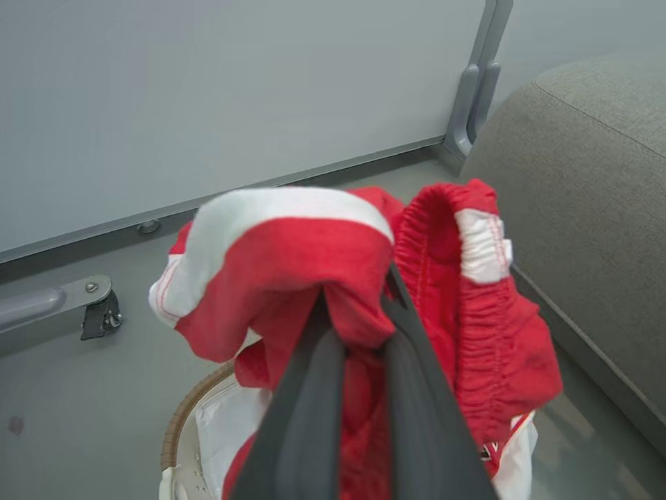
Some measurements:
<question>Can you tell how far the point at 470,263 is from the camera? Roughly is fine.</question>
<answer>Roughly 11 centimeters</answer>
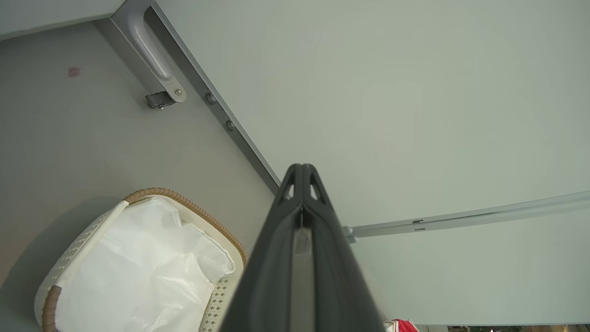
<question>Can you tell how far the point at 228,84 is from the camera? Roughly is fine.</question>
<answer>Roughly 61 centimeters</answer>
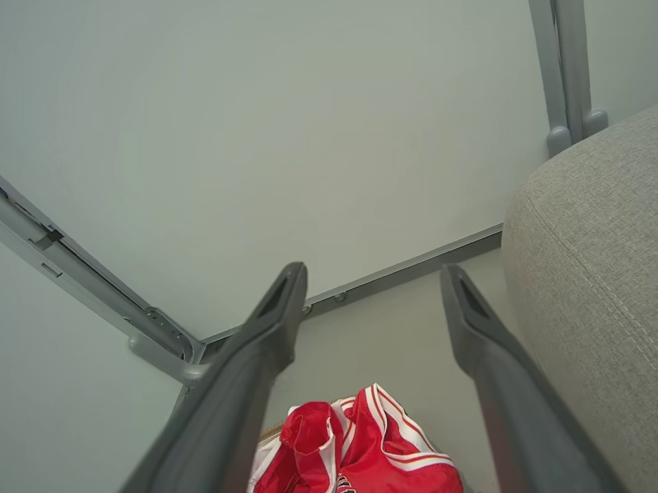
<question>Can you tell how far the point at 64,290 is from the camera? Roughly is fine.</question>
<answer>Roughly 66 centimeters</answer>
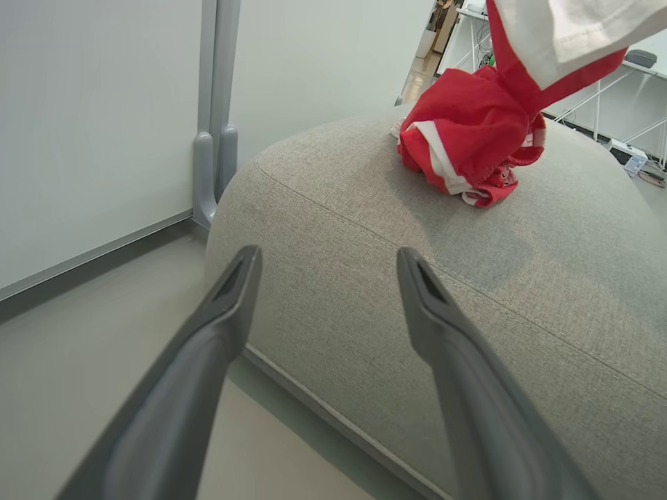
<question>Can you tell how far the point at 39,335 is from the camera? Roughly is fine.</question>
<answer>Roughly 46 centimeters</answer>
